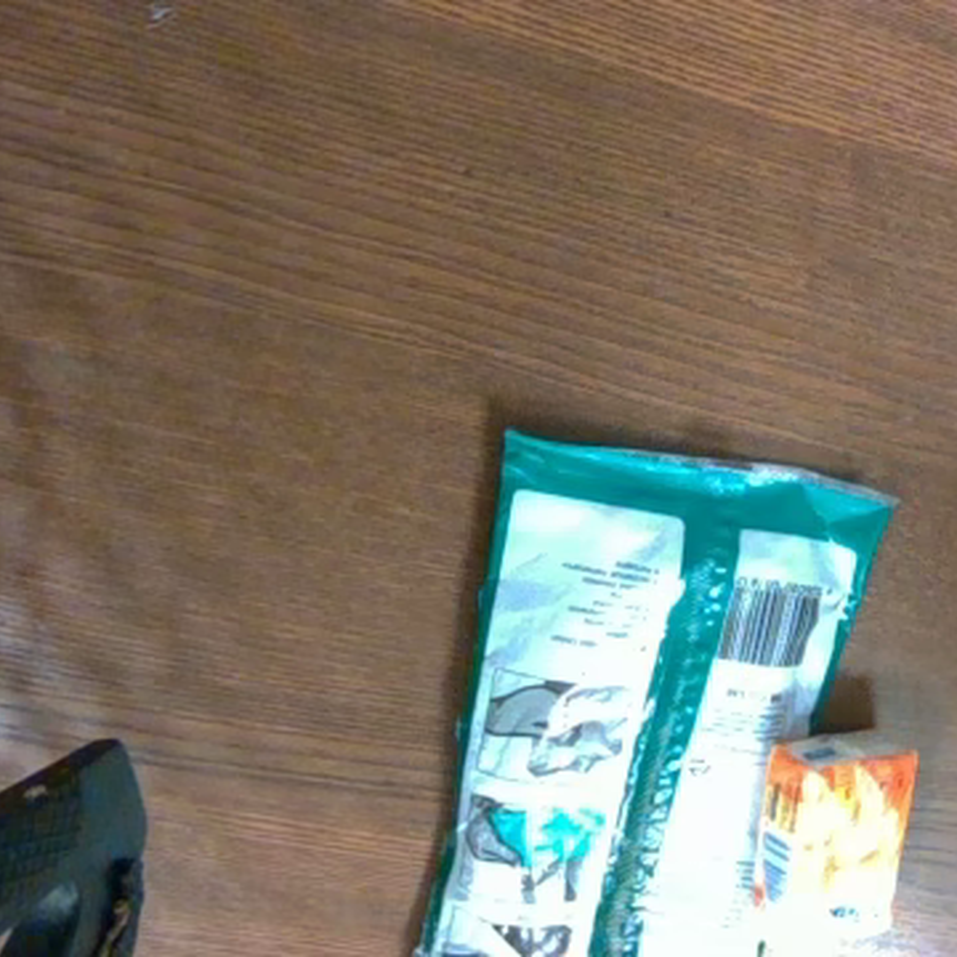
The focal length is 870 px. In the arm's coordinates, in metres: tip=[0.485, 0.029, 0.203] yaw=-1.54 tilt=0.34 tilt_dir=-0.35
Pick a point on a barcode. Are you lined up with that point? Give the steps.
Barcode: pixel (777, 610)
Spot straight below the gripper: (505, 498)
Offset right in the image ≈ 0.096 m
Offset up in the image ≈ -0.041 m
Image right, in the arm's axes = (cos(yaw), sin(yaw)) = (cos(-1.54), sin(-1.54)) = (0.031, -1.000)
Image up, in the arm's axes = (-sin(yaw), cos(yaw)) = (1.000, 0.031)
Move = offset right · image right + offset up · image up = 0.096 · (0.031, -1.000) + (-0.041) · (1.000, 0.031) = (-0.038, -0.097) m
Goal = tip + move = (0.485, 0.029) + (-0.038, -0.097) = (0.447, -0.068) m
Length of the move = √((-0.038)² + (-0.097)²) = 0.104 m
Lined up (within 0.02 m)? 0.104 ≥ 0.02, so no
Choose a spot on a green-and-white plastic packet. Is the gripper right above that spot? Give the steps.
Green-and-white plastic packet: pixel (676, 575)
Spot straight below the gripper: (505, 498)
Offset right in the image ≈ 0.057 m
Offset up in the image ≈ -0.027 m
Image right, in the arm's axes = (cos(yaw), sin(yaw)) = (cos(-1.54), sin(-1.54)) = (0.031, -1.000)
Image up, in the arm's axes = (-sin(yaw), cos(yaw)) = (1.000, 0.031)
Move = offset right · image right + offset up · image up = 0.057 · (0.031, -1.000) + (-0.027) · (1.000, 0.031) = (-0.025, -0.058) m
Goal = tip + move = (0.485, 0.029) + (-0.025, -0.058) = (0.460, -0.029) m
Length of the move = √((-0.025)² + (-0.058)²) = 0.063 m
Lined up (within 0.02 m)? 0.063 ≥ 0.02, so no
